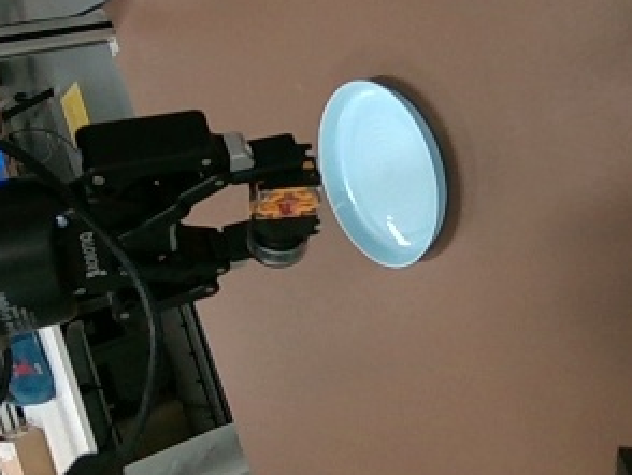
- Depth check: which is nearer the camera, point x=390, y=211 or point x=207, y=164?
= point x=207, y=164
- I want to know how far point x=611, y=76 is from the camera. Report lengths in centimeters. Digits only.
= 56.4
- Tell me the distance between the camera and point x=611, y=11. Report lengths in centimeters. Digits only.
= 54.8
- Let me know the depth of point x=478, y=33. Report lengths in centimeters. Digits only.
= 66.5
- Which is more close to camera, point x=5, y=179 or point x=452, y=125?
= point x=5, y=179
- Point x=5, y=179 from point x=207, y=164, distance? Report lengths in centimeters. Digits only.
= 9.6
- What is the distance between point x=611, y=76 and point x=478, y=33, measured point to point? Report lengths in centimeters. Digits only.
= 13.8
